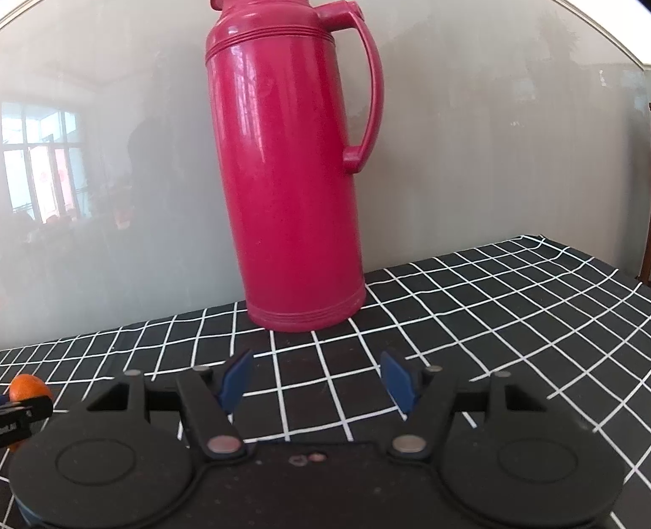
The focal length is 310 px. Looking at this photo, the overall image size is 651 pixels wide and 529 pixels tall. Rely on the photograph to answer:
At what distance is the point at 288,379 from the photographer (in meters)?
0.230

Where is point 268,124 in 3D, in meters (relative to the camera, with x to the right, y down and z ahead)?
(-0.046, -0.117, 0.241)

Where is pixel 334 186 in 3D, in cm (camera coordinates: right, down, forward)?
(0.8, -6.8, 27.0)

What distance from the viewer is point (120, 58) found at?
0.263 meters

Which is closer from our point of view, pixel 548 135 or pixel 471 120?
pixel 471 120

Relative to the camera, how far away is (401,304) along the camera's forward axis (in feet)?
1.043

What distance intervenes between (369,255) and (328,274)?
0.479ft

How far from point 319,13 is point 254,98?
102 mm

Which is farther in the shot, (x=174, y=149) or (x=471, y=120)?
(x=471, y=120)

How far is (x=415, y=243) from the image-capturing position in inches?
17.06

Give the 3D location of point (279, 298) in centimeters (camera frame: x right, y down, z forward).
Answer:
(-4.3, 3.1, 29.1)

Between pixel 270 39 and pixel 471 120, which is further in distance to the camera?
pixel 471 120

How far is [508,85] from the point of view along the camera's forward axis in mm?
392

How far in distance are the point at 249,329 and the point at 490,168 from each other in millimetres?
417

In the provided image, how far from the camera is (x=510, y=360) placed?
0.211 meters

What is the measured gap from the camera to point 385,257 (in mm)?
428

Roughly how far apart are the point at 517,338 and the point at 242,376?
9.34 inches

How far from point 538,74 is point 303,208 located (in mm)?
530

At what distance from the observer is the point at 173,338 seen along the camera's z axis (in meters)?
0.299

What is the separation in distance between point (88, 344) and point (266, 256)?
10.07 inches

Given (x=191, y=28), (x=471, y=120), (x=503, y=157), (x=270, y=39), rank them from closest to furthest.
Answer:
(x=270, y=39) → (x=191, y=28) → (x=471, y=120) → (x=503, y=157)

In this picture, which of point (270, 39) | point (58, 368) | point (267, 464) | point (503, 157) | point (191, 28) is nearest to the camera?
point (267, 464)

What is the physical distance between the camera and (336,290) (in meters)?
0.295
